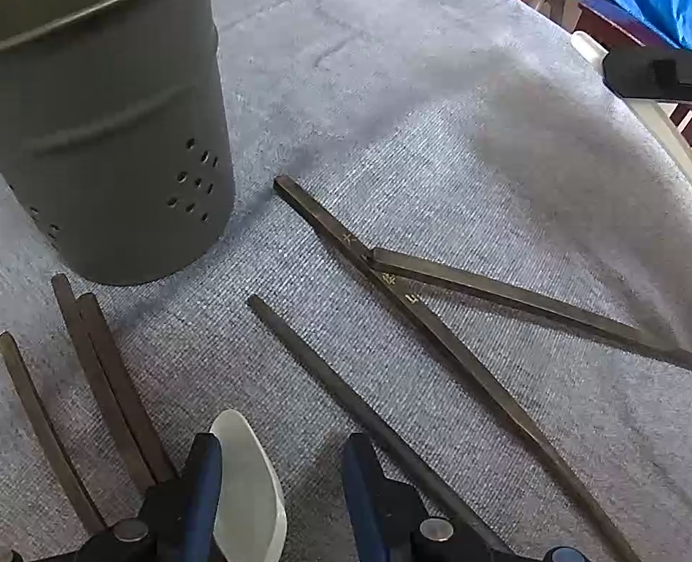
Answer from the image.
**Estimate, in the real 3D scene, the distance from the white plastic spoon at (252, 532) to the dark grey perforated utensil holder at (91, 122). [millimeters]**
About 117 millimeters

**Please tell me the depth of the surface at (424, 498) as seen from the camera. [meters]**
About 0.136 meters

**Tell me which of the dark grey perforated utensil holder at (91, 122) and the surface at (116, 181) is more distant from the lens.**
The surface at (116, 181)

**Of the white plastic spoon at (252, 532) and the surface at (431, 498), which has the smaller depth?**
The white plastic spoon at (252, 532)

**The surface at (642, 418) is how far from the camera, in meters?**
About 0.162 meters

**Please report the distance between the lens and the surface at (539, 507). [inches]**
About 5.4 inches

